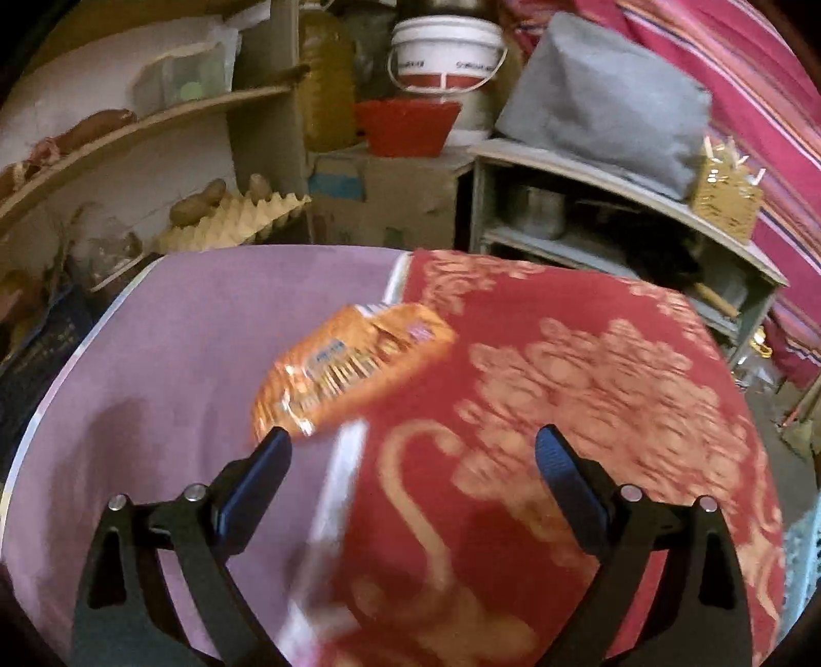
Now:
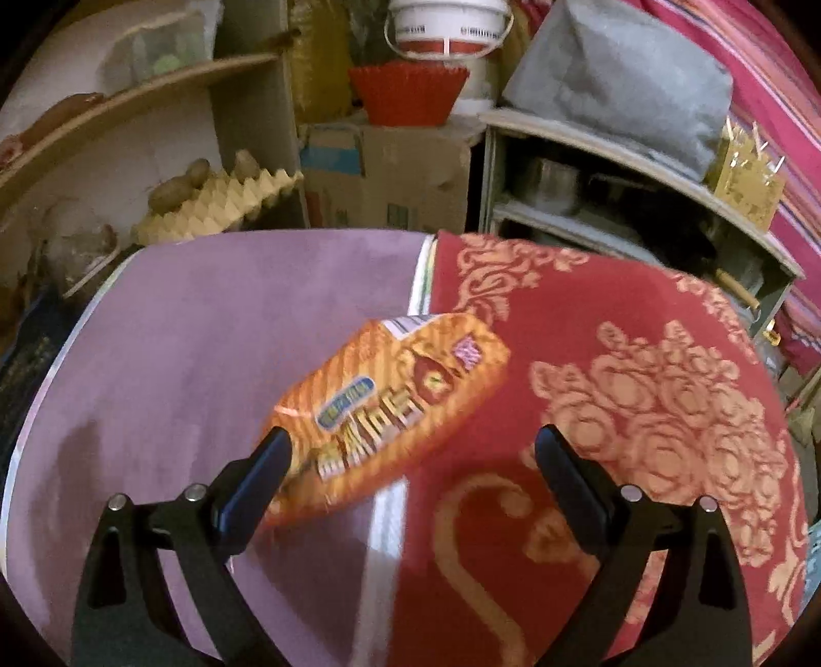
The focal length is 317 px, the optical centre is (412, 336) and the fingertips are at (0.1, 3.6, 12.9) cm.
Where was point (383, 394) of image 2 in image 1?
[352, 353]
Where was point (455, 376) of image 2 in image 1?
[407, 346]
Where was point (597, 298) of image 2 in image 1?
[546, 299]
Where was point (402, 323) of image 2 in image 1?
[370, 308]
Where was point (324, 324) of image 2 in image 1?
[316, 316]
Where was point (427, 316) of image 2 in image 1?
[390, 305]
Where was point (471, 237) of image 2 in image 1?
[441, 252]
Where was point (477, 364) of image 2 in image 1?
[426, 340]
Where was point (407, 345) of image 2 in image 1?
[372, 322]
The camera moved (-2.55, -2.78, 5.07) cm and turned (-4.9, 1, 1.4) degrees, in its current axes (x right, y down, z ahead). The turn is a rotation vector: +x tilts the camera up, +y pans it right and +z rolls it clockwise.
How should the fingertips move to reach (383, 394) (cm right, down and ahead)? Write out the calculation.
In image 1: (352, 353)
Lens distortion: small
Without the rotation = (352, 353) rotated by (4.9, -1, -1.4) degrees = (346, 327)
Disparity in y = 327 - 394 = -67 px
Pixels from centre = 327 - 336 = -9 px
Depth = (focal length · move down - pixels from centre · move ahead) / disparity = (317 · (-2.78) - (-9) · 5.07) / (-67) = (-881.26 - (-45.63)) / (-67) = -835.63 / (-67) = 12.5 cm
Right of the camera = (x - centre x) · depth / focal length = (383 - 412) · 12.5 / 317 = -1.1 cm
Down from the camera = (y - centre y) · depth / focal length = (394 - 336) · 12.5 / 317 = 2.3 cm
From the fingertips = (right, down, depth) - fingertips = (-1.1, 2.3, 12.5) - (0.1, 3.6, 12.9) = (-1.2, -1.3, -0.4) cm
If I closed now, would that point be between the fingertips? maybe
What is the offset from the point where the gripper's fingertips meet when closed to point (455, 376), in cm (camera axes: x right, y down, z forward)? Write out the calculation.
In image 1: (407, 346)
Lens distortion: small
Without the rotation = (407, 346) rotated by (4.9, -1, -1.4) degrees = (401, 319)
Disparity in y = 319 - 376 = -57 px
Pixels from centre = 319 - 336 = -17 px
Depth = (focal length · move down - pixels from centre · move ahead) / disparity = (317 · (-2.78) - (-17) · 5.07) / (-57) = (-881.26 - (-86.19)) / (-57) = -795.07 / (-57) = 13.9 cm
Right of the camera = (x - centre x) · depth / focal length = (455 - 412) · 13.9 / 317 = 1.9 cm
Down from the camera = (y - centre y) · depth / focal length = (376 - 336) · 13.9 / 317 = 1.8 cm
From the fingertips = (right, down, depth) - fingertips = (1.9, 1.8, 13.9) - (0.1, 3.6, 12.9) = (1.8, -1.8, 1.0) cm
If I closed now, would that point be between the fingertips? maybe
